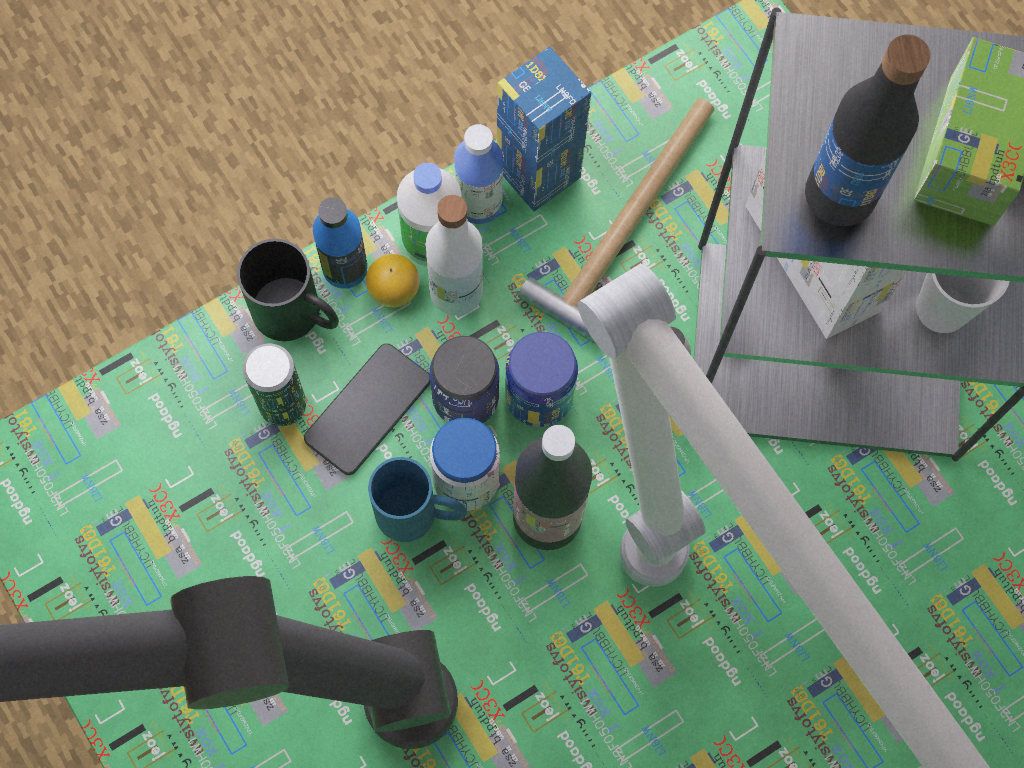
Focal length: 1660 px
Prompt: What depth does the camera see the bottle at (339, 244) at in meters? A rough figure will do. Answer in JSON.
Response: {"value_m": 1.8}

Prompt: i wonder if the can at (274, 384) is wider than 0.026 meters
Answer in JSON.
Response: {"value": true}

